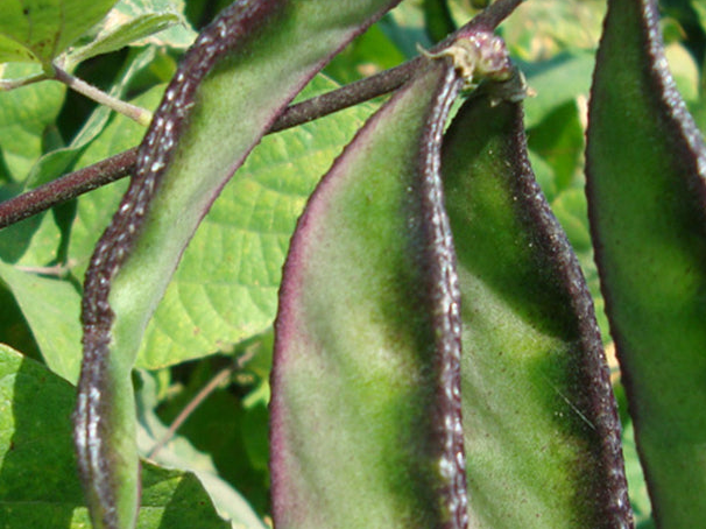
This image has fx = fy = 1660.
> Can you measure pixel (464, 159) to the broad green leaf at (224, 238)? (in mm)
63 mm
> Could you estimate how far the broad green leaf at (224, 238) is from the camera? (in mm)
234 mm
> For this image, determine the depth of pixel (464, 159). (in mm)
181 mm
